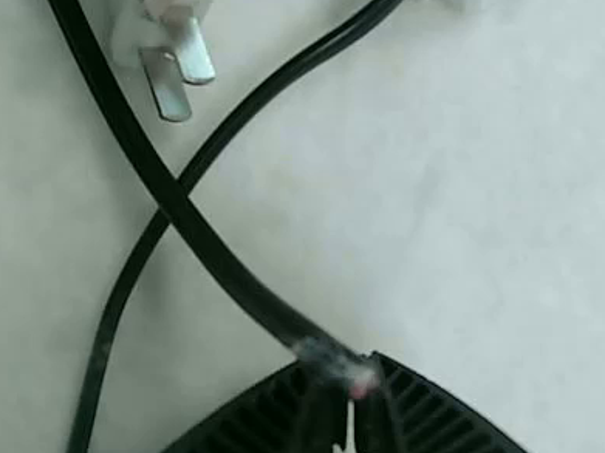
### Is distance camera to the spot at pixel 304,231 smaller than 8 cm? Return a boolean.
false

### the depth at the spot at pixel 536,22, in cm?
approx. 14.3 cm

### Is the spot at pixel 6,286 more than 20 cm from where the picture was taken? Return a boolean.
false

### Has the spot at pixel 178,262 got more than 20 cm of space between it and the camera? Return a boolean.
false

### How much is the distance from the spot at pixel 536,22 to the spot at pixel 474,311, in cm?
approx. 6.1 cm

